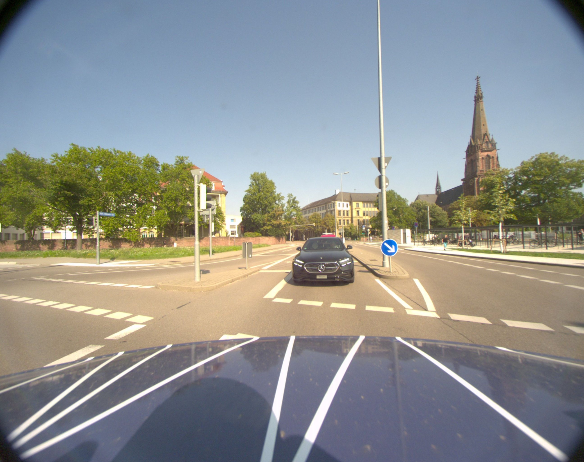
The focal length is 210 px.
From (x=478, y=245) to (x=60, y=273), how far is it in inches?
1605

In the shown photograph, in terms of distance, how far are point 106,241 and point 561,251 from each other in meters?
62.2

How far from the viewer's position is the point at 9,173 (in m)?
35.1

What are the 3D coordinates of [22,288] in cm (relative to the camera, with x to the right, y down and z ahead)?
(-991, 202, 752)

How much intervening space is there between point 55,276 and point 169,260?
6.82 meters

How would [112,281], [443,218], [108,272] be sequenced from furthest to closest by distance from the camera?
1. [443,218]
2. [108,272]
3. [112,281]

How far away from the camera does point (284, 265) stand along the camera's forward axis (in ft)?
39.7

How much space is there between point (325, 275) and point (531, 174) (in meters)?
73.4

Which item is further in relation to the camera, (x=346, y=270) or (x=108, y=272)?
(x=108, y=272)

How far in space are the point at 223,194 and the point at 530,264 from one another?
59.4 m

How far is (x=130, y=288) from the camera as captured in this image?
23.2 ft

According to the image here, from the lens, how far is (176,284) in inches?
279

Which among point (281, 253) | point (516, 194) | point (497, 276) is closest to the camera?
point (497, 276)

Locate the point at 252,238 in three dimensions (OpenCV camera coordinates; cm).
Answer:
(-1001, 118, 5069)

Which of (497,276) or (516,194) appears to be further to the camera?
(516,194)

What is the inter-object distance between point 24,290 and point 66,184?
20222mm

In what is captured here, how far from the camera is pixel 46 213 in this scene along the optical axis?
33231 mm

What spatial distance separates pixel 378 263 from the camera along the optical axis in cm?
1014

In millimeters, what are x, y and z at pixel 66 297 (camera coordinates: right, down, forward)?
(-6747, 1906, 6106)

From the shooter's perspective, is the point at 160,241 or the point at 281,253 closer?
the point at 281,253

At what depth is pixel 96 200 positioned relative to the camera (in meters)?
24.3

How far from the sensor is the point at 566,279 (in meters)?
6.85

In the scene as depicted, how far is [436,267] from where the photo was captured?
30.8 feet
